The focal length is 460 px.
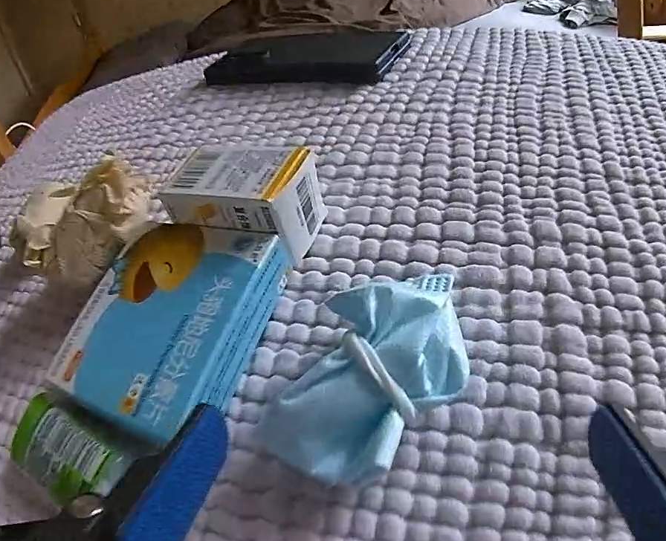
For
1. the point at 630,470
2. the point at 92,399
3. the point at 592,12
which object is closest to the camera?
the point at 630,470

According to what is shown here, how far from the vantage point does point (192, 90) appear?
318mm

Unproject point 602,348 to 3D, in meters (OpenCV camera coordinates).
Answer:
(0.079, 0.023, 0.119)

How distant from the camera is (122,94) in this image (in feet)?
1.183

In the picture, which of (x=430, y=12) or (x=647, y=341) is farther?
(x=430, y=12)

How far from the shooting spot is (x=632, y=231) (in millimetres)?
145

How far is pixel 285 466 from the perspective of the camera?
0.392 feet

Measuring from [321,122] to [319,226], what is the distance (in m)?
0.084

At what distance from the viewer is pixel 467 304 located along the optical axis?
5.57 inches

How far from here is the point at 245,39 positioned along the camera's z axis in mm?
1402

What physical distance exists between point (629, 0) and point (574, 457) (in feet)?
3.850

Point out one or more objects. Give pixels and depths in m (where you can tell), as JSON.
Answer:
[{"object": "small white box", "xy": [248, 199]}, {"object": "crumpled wad", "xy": [82, 219], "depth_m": 0.178}, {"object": "crumpled blue face mask", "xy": [380, 382]}, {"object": "bed", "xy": [582, 203], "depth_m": 0.159}, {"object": "blue box", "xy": [173, 338]}, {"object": "green-white packet", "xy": [62, 445], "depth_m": 0.120}]

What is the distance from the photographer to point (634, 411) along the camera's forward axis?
10.4cm

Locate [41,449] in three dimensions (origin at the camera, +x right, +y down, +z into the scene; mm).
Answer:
(-97, 55, 120)

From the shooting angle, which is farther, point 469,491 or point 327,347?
point 327,347

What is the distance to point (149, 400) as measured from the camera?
12.2 centimetres

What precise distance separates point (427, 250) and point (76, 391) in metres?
0.129

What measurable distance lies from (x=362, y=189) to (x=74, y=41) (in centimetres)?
234.9
